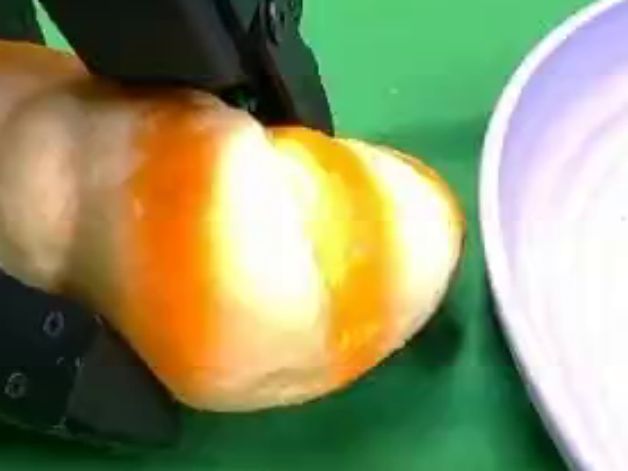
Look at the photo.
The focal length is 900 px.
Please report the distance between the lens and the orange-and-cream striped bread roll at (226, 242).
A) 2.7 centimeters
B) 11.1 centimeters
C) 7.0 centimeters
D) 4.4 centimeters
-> B
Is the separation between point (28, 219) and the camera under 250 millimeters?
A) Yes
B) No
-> A
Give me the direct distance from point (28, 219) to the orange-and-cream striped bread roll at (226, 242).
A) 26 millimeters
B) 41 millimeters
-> A
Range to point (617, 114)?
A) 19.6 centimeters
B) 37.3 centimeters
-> A
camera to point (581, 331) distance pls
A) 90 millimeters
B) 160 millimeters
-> B
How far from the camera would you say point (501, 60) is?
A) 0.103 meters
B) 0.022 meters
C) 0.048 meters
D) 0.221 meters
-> D
